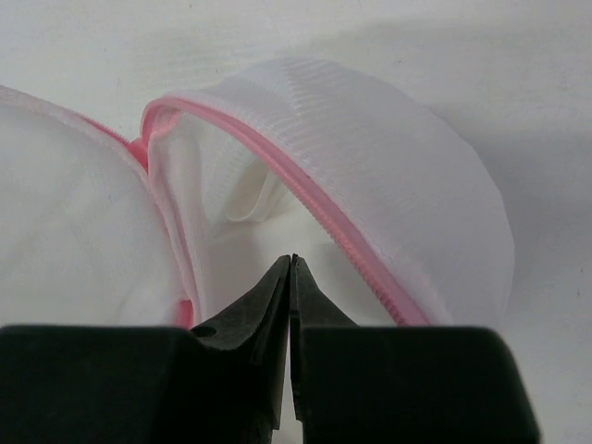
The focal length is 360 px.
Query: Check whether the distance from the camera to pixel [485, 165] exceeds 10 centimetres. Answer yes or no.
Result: yes
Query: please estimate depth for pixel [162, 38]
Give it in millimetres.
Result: Approximately 214 millimetres.
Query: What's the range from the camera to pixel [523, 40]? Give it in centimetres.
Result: About 17.8 centimetres.
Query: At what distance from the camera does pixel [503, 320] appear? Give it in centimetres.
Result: 20.4 centimetres, roughly.
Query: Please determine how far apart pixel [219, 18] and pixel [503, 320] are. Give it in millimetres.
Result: Estimated: 235 millimetres.
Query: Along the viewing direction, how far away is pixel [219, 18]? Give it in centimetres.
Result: Somewhere near 20.6 centimetres.
